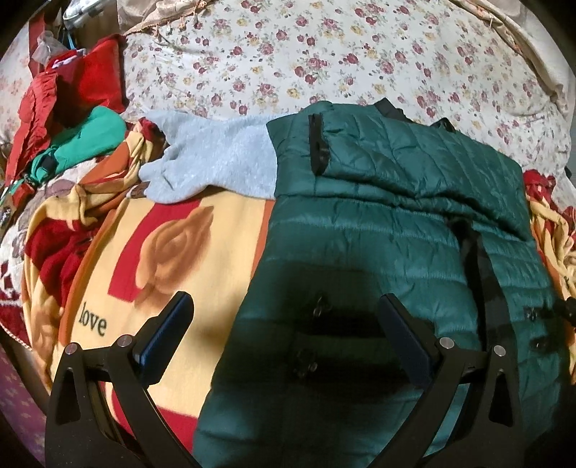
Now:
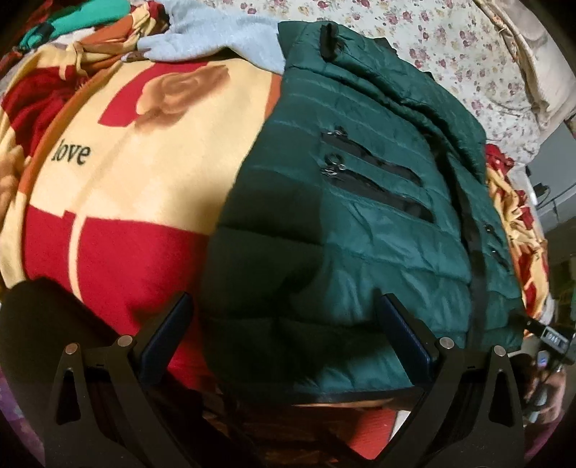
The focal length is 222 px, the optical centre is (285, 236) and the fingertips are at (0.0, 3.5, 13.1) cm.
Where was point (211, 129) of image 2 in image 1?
[199, 315]
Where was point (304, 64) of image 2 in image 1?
[291, 190]
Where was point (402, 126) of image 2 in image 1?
[418, 234]
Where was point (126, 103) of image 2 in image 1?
[128, 270]
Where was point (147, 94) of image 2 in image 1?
[143, 260]
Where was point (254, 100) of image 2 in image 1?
[238, 263]
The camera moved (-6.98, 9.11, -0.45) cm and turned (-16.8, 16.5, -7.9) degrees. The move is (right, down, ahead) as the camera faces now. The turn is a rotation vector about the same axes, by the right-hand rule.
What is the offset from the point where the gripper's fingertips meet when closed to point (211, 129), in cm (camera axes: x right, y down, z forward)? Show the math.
In image 1: (199, 315)
Lens distortion: too large to triangulate
Estimated depth ≈ 15.0 cm
Right of the camera ≈ -5.6 cm
Down from the camera ≈ -8.2 cm
From the fingertips = (right, down, depth) − fingertips = (-5.6, -8.2, 15.0) − (0.0, 3.5, 13.1) = (-5.6, -11.7, 1.9) cm
Would closing now pinch that exact spot? no
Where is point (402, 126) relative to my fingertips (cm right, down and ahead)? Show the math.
In image 1: (418, 234)
Lens distortion: too large to triangulate
Estimated depth ≈ 23.1 cm
Right of the camera ≈ 15.1 cm
Down from the camera ≈ -14.1 cm
From the fingertips = (right, down, depth) − fingertips = (15.1, -14.1, 23.1) − (0.0, 3.5, 13.1) = (15.1, -17.6, 10.0) cm
Would closing now pinch that exact spot? no
